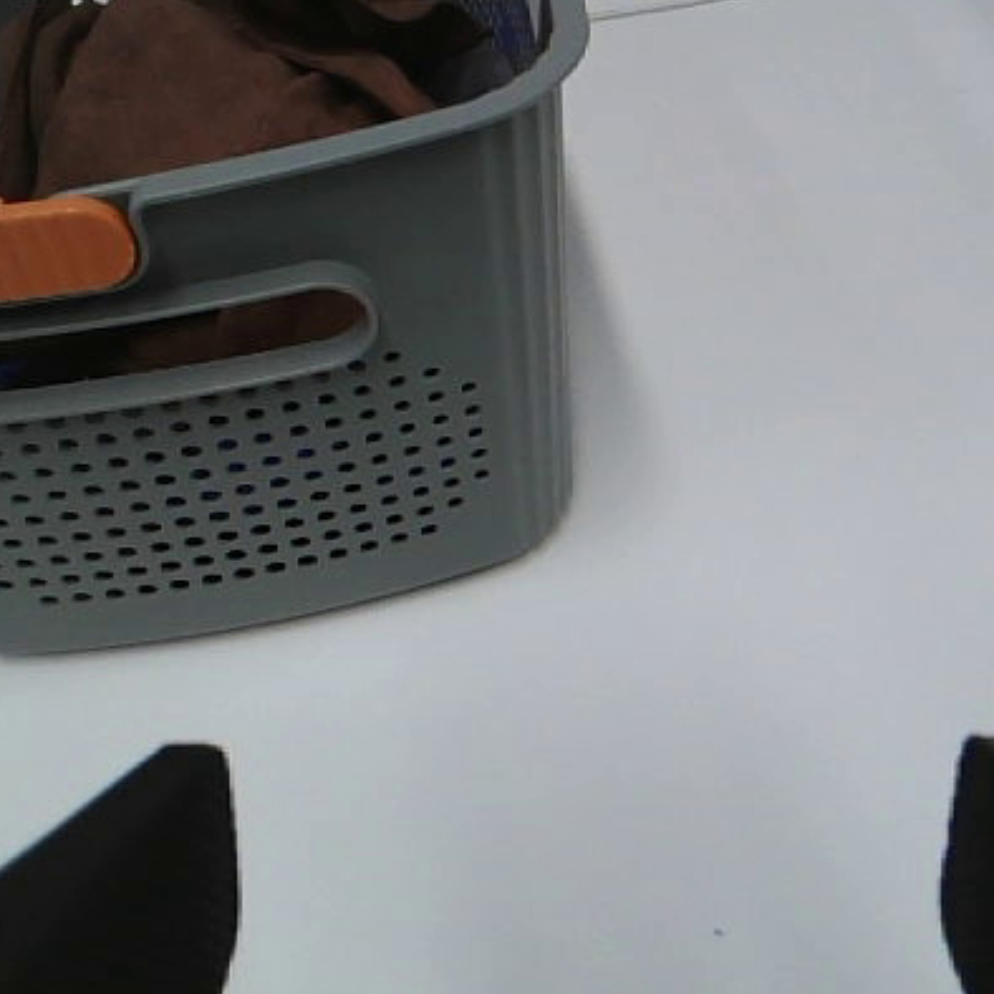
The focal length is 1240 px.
Which side edge of the image is the brown towel at x=167, y=76 not close to, right or left?
Answer:
right
Between the grey perforated basket at x=263, y=493 and the image centre, which has the smaller pixel x-coordinate, the centre or the object?
Answer:
the object
If someone looks at this photo as it is, which side, left or right, should they search for the grey perforated basket at x=263, y=493?
Answer:
left
